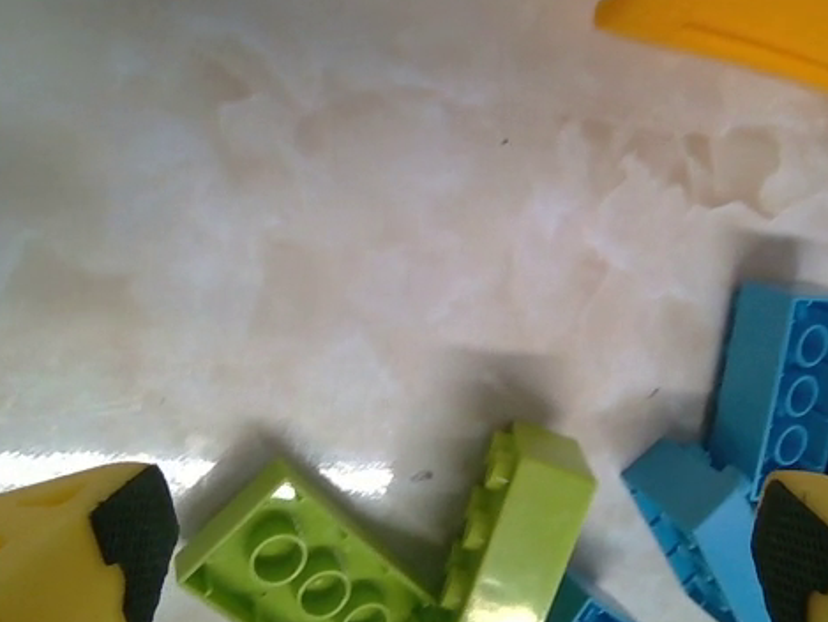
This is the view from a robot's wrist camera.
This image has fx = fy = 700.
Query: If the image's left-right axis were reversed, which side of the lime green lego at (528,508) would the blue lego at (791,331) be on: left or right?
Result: Left.
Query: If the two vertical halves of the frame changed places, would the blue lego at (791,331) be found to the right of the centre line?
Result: No.
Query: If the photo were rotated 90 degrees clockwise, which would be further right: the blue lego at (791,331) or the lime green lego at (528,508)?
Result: The blue lego.
